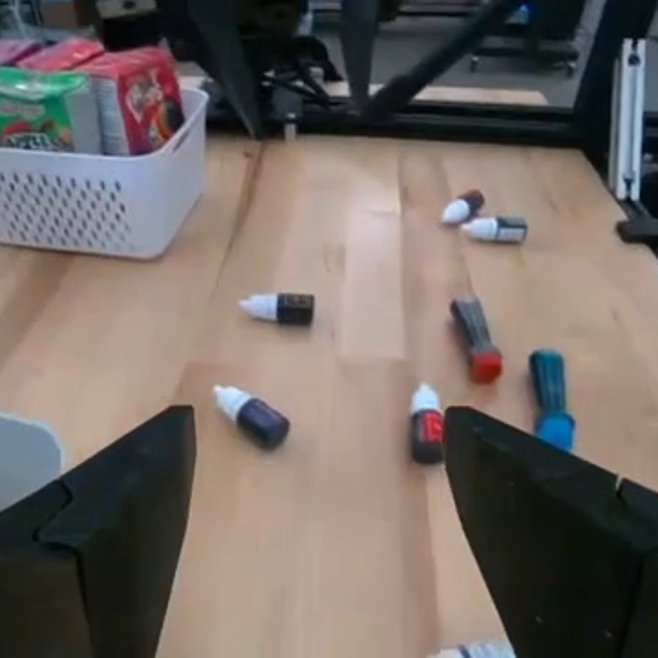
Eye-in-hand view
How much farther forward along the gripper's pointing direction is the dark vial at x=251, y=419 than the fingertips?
The dark vial at x=251, y=419: 7.1 inches.
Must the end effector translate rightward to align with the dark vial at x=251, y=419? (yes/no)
no
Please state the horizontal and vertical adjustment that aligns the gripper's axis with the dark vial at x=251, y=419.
It's 0.8 inches left and 3.6 inches down in the gripper's frame.
